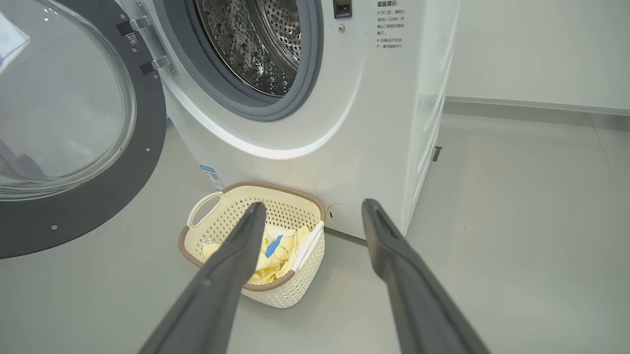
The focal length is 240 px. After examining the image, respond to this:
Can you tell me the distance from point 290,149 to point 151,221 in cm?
58.5

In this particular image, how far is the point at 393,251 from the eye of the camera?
0.275 ft

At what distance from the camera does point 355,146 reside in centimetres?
38.8

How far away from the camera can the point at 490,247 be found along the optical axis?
1.701 ft

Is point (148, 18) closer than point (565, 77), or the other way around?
point (148, 18)

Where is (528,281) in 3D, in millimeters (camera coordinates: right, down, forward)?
(414, 204, 453)

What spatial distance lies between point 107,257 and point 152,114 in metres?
0.493

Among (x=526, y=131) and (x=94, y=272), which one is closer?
(x=94, y=272)

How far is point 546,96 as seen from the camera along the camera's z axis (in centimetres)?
74.5

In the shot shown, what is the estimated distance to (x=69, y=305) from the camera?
1.947 feet

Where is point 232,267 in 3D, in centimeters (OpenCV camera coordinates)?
(-2.6, 2.9, 7.8)

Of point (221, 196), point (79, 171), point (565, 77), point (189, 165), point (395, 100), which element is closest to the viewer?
point (395, 100)

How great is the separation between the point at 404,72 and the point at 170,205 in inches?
32.60

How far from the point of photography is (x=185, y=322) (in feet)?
0.192

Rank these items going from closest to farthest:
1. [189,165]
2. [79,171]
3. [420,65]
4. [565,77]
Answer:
[420,65] → [79,171] → [565,77] → [189,165]

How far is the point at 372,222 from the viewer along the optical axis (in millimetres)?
97

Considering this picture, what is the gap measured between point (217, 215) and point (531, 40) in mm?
993

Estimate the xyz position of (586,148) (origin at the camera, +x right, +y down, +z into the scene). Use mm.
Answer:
(811, -82, 686)

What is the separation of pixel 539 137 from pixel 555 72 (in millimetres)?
196

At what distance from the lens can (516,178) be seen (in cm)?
65.1

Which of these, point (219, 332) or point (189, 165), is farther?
point (189, 165)

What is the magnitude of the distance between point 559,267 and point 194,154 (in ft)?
2.912

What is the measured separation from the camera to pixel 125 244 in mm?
726
